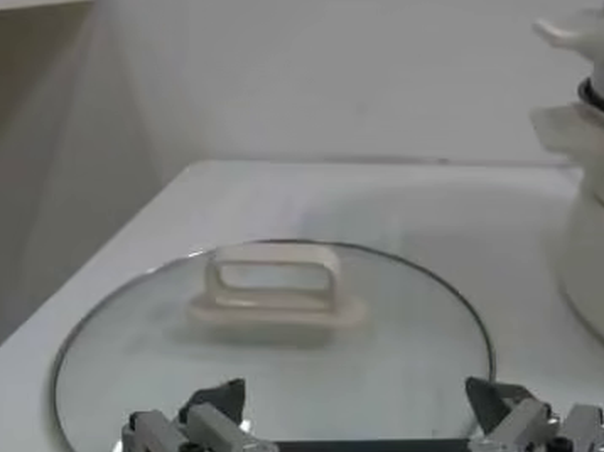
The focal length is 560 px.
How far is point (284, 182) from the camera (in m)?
0.65
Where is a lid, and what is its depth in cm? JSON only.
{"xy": [348, 336], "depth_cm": 38.3}
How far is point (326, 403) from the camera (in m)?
0.33
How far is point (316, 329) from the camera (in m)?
0.39
